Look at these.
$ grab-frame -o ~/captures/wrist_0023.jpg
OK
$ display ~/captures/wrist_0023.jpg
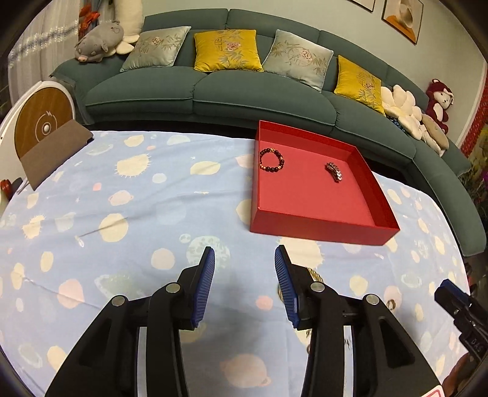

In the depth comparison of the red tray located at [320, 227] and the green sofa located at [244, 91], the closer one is the red tray.
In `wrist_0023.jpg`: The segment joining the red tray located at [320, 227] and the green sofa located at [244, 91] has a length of 30.0 inches.
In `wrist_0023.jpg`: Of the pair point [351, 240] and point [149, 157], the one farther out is point [149, 157].
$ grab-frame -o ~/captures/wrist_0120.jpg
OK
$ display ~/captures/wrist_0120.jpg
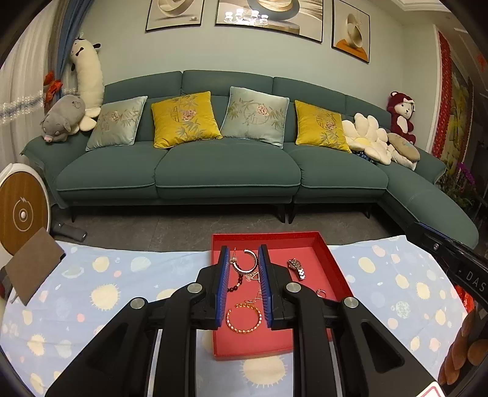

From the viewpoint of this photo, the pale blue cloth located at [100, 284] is 10.8 inches away.
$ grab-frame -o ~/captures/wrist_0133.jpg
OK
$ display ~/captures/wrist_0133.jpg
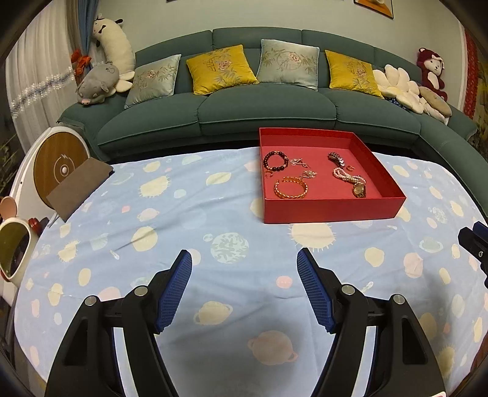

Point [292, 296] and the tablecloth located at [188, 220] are 7.4 inches apart.
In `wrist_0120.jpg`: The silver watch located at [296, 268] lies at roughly 14.1 inches from the camera.
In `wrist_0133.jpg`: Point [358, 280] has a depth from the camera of 7.7 inches.
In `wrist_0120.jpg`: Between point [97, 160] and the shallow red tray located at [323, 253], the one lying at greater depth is point [97, 160].
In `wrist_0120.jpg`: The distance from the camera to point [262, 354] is 8.1 inches.
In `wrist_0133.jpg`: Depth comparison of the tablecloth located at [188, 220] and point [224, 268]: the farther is the tablecloth located at [188, 220].
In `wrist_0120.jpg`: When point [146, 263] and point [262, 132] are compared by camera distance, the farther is point [262, 132].
